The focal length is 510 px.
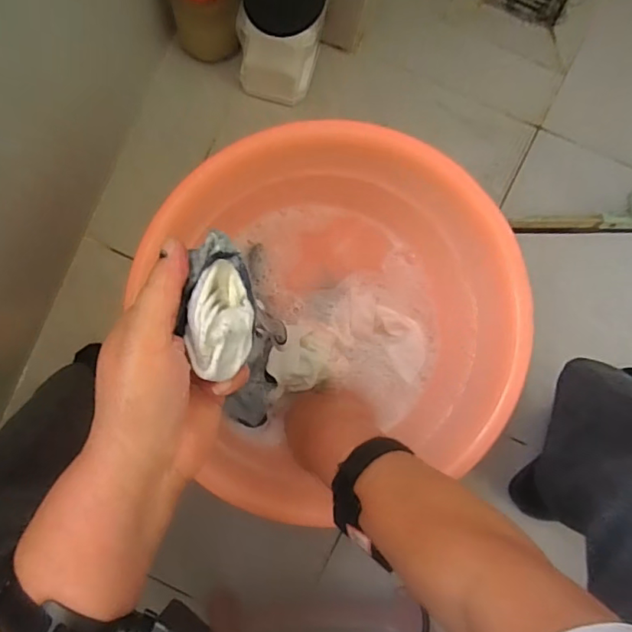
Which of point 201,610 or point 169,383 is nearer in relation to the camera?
point 169,383

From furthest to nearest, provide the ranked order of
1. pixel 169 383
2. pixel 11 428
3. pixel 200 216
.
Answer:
pixel 200 216 > pixel 11 428 > pixel 169 383

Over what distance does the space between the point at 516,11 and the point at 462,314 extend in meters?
0.497

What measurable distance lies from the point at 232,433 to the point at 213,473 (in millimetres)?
73

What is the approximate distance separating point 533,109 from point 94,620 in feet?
2.646

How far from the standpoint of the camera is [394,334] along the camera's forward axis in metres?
0.590

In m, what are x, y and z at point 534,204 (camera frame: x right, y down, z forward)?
(0.282, -0.144, 0.766)

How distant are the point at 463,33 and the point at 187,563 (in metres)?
0.824

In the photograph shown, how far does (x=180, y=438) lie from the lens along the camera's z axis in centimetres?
24.2

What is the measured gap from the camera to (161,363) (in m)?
0.232

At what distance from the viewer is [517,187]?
0.778 metres

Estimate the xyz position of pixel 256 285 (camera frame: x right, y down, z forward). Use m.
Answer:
(-0.073, -0.033, 0.591)

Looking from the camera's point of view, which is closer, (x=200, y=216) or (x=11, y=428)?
(x=11, y=428)

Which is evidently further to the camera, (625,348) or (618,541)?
(625,348)

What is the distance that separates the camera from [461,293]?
1.847 feet

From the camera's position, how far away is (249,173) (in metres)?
0.524

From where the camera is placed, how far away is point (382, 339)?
592mm

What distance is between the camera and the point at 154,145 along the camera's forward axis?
720 millimetres

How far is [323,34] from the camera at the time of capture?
2.430 feet

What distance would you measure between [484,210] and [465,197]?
0.020m

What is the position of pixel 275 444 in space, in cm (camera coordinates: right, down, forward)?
(-4.8, 14.5, 55.9)

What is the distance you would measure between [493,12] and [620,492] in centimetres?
67.1

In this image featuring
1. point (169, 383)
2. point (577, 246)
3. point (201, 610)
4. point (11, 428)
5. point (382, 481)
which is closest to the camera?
point (169, 383)
